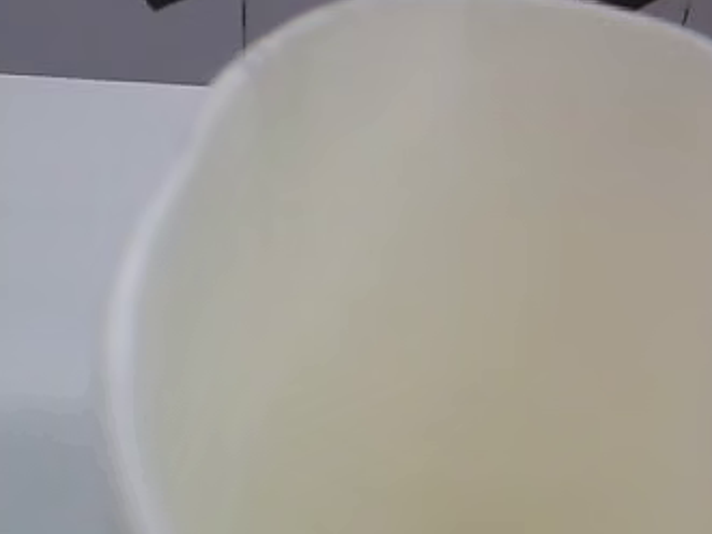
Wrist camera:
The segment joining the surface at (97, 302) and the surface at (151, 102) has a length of 166 millimeters.
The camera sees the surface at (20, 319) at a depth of 384 millimeters.
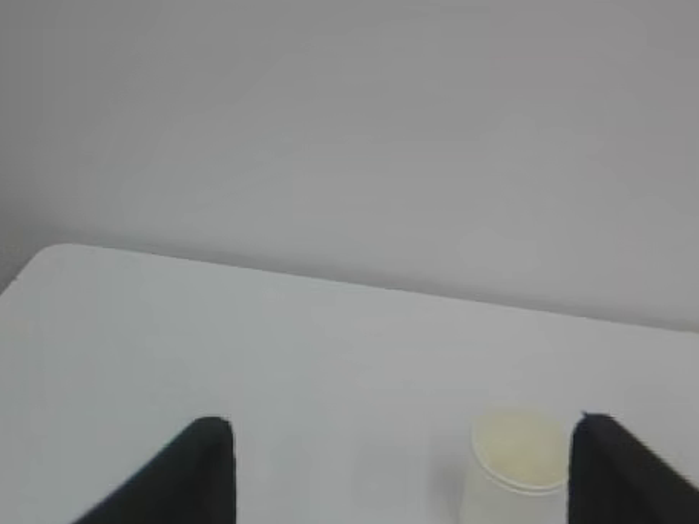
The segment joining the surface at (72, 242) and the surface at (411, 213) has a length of 343 millimeters.
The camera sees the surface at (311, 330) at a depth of 665 millimeters.
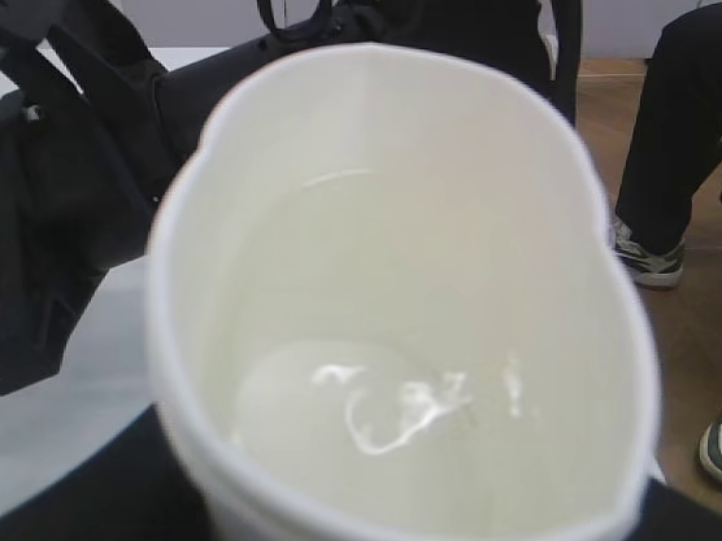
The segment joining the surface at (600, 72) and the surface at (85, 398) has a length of 2083 millimeters.
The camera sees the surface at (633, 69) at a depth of 2056 millimeters.
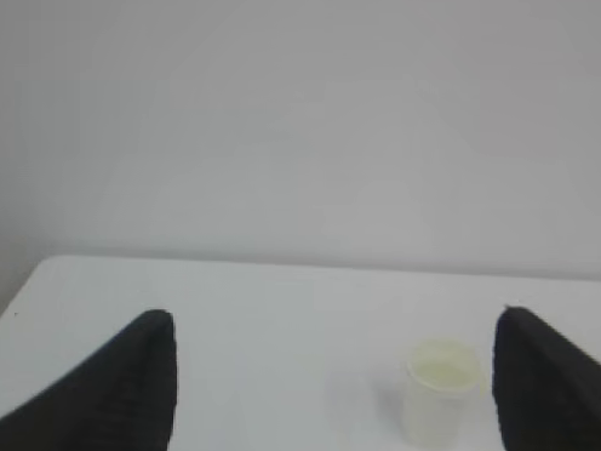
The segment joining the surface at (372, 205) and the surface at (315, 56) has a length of 211 millimeters.
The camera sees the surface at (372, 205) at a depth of 770 millimeters.
